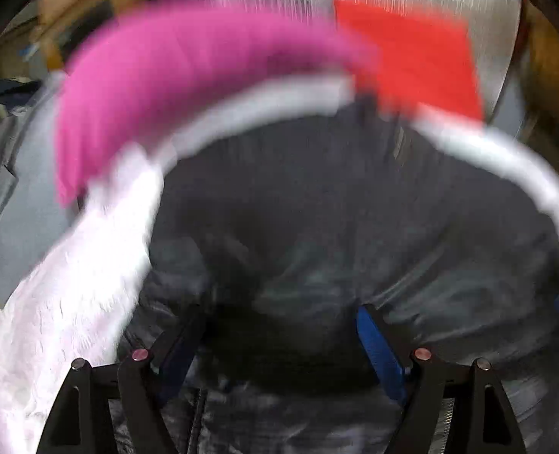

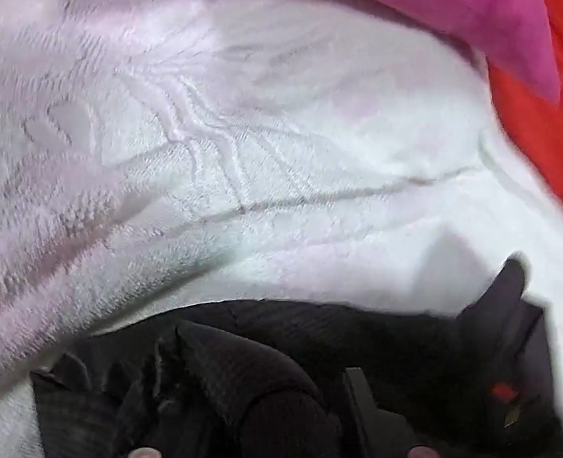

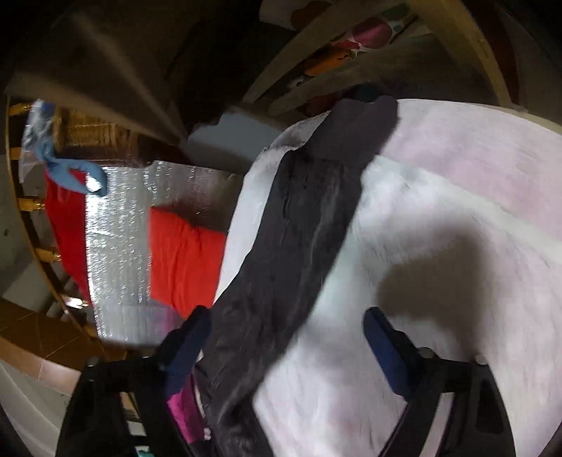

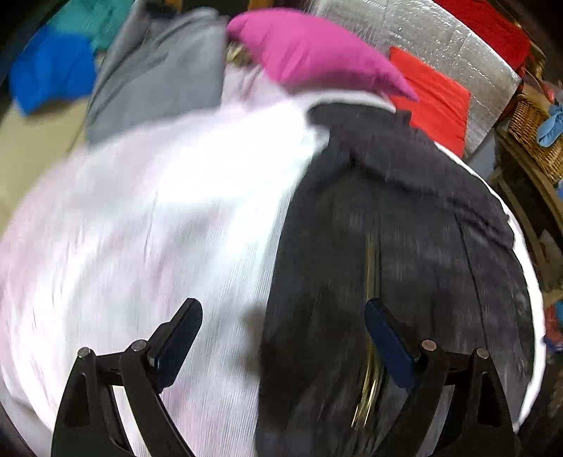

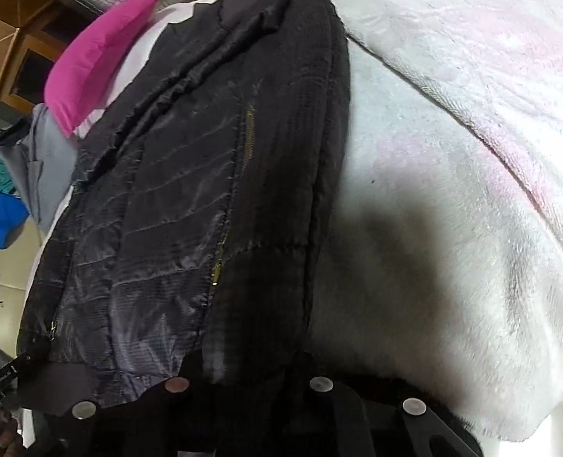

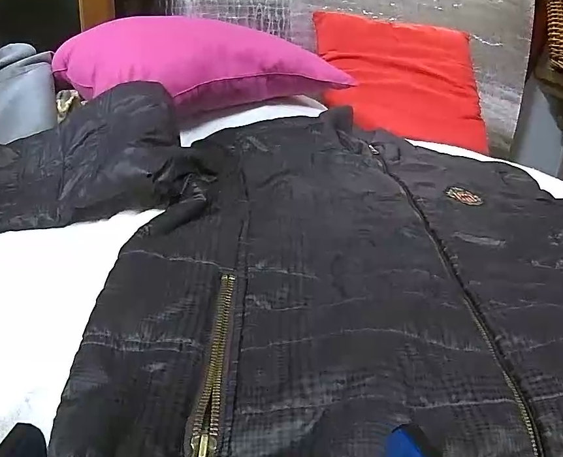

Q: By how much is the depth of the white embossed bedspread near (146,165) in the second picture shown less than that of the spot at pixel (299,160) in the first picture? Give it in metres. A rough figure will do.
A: 0.03
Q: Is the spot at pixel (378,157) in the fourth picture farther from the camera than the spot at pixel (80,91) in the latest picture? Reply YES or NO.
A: NO
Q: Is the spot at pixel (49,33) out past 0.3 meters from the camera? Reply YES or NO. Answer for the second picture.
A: NO
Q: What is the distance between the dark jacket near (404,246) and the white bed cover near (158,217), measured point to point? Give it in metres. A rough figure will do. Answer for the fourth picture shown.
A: 0.25
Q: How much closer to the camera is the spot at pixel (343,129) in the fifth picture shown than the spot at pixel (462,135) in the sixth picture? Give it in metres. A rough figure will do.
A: 0.71
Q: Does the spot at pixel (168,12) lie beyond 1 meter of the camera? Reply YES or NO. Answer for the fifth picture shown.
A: NO
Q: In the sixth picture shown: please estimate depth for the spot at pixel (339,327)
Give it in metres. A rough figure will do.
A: 0.21
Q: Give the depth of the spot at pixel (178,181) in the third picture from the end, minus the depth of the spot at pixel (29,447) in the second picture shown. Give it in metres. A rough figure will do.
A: 0.09
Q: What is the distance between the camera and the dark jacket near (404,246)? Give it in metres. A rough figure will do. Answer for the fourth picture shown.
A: 0.20
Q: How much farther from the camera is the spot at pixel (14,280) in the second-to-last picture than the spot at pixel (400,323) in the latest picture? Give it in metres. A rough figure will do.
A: 0.37
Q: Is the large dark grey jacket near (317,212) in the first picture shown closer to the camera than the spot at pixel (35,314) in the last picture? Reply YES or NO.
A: YES
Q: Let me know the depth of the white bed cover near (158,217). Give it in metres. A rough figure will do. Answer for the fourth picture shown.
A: 0.18
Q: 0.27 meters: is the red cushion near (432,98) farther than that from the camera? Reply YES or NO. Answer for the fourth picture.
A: YES
